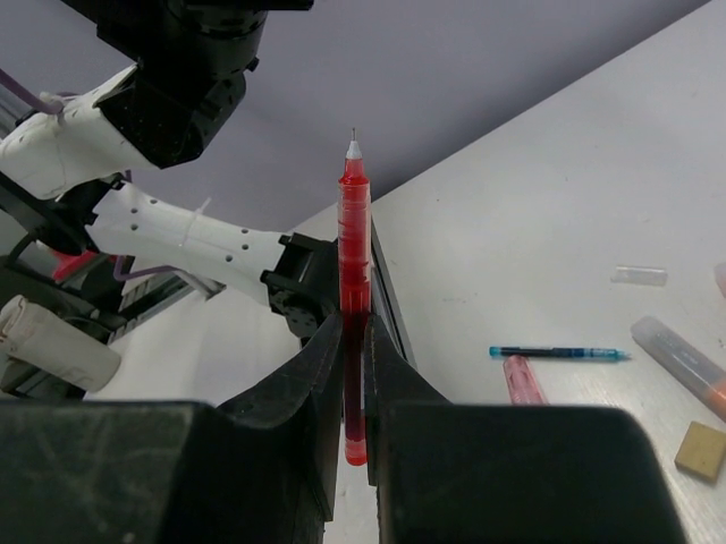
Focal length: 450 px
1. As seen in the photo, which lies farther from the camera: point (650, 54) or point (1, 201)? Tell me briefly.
That would be point (650, 54).
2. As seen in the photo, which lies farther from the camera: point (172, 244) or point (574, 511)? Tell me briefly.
That would be point (172, 244).
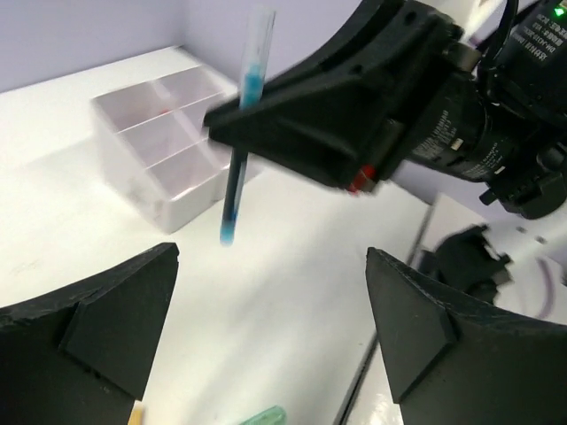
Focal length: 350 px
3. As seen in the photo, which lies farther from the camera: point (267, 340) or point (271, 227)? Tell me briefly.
That would be point (271, 227).
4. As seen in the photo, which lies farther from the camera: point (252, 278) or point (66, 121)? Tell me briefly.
That would be point (66, 121).
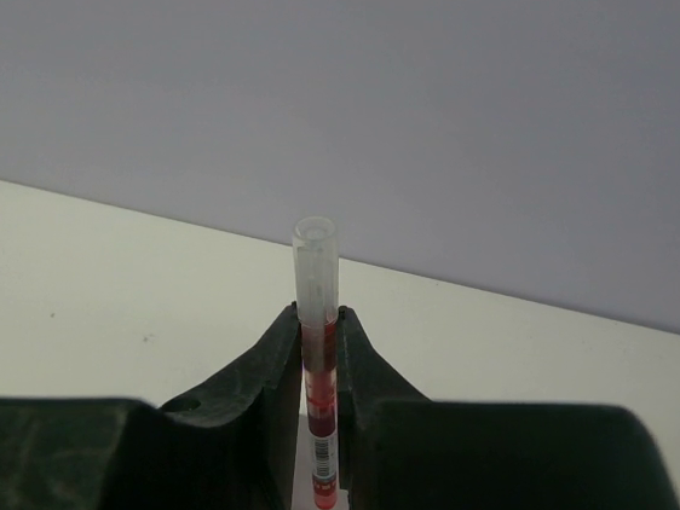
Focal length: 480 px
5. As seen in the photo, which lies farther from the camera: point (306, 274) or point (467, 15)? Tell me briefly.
That would be point (467, 15).
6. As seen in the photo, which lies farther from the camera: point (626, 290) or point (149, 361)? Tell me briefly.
That would be point (626, 290).
